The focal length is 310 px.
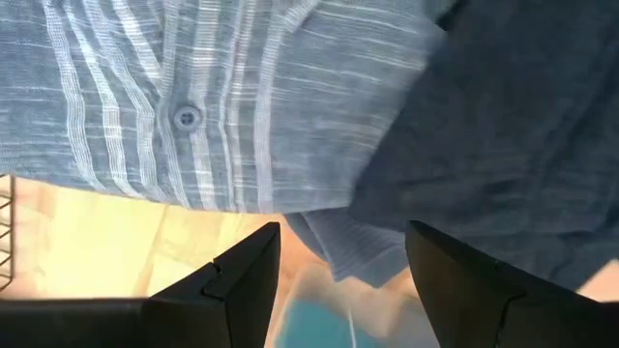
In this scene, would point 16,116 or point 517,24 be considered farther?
point 16,116

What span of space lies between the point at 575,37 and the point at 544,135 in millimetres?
36

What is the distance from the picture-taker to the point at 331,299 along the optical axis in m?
0.254

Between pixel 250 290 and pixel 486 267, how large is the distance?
54 mm

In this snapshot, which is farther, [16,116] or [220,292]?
[16,116]

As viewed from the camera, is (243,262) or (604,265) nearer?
(243,262)

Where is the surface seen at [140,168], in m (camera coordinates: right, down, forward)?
(-0.092, -0.005, 0.167)

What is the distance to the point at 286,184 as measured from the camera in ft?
0.558

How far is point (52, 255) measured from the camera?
282mm

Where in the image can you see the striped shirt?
(193, 97)

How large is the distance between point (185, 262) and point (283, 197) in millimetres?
144

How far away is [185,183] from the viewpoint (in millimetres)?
170

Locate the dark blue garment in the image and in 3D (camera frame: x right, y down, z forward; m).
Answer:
(523, 135), at (0.084, -0.017, 0.124)

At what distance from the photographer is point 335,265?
0.205 metres

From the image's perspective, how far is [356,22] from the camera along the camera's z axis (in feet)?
0.416

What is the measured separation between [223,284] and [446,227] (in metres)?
0.121

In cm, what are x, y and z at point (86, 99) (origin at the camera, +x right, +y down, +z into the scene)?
(-10.7, -3.7, 14.7)

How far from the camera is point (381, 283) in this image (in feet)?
0.752

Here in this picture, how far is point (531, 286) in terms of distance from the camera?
0.061 meters
